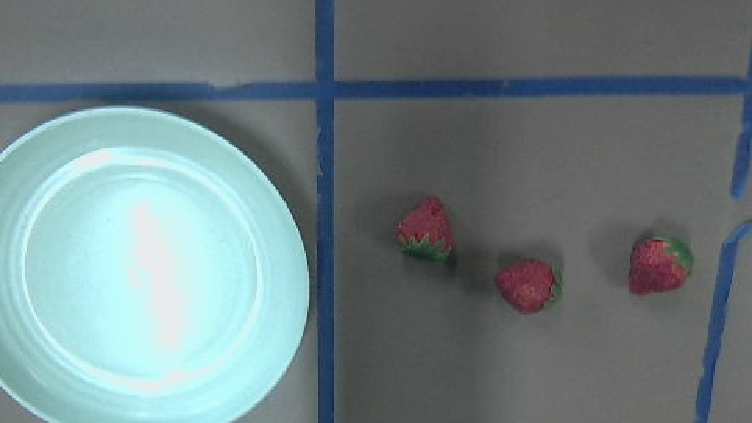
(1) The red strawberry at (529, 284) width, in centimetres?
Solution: I'd put it at 3.1 centimetres.
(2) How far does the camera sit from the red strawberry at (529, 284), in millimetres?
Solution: The red strawberry at (529, 284) sits about 404 millimetres away.
